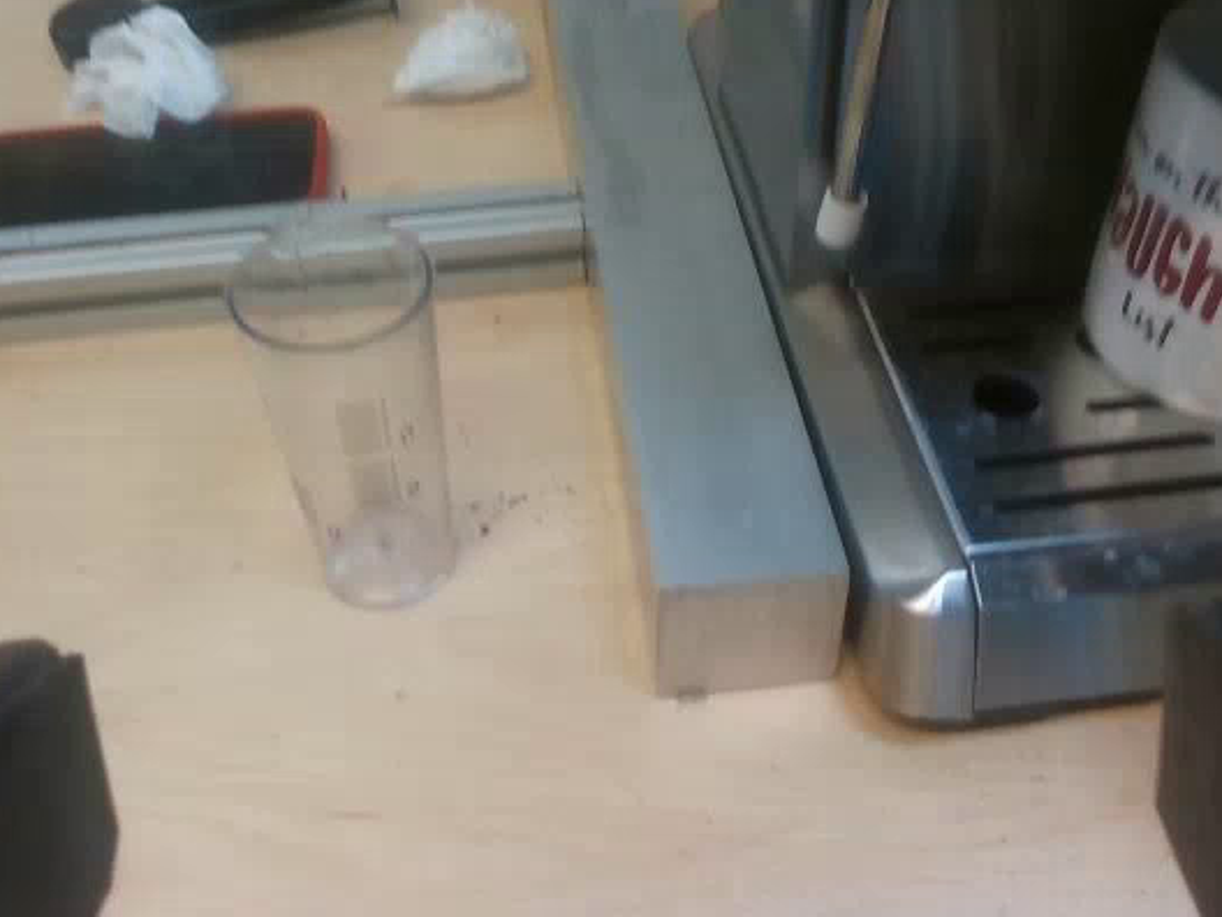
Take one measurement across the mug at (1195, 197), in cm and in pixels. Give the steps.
Real size: about 11.0 cm
Edge pixels: (1195, 1), (1195, 415)
Apparent size = 415 - 1 = 414 px
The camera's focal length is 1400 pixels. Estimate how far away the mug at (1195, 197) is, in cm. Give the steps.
Distance = focal length * real size / apparent size = 1400 * 11.0 / 414 = 37.2 cm
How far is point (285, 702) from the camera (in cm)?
39.7
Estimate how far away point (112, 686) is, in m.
0.402
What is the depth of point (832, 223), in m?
0.414
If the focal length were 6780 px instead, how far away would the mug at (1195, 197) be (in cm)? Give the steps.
Distance = focal length * real size / apparent size = 6780 * 11.0 / 414 = 180.1 cm
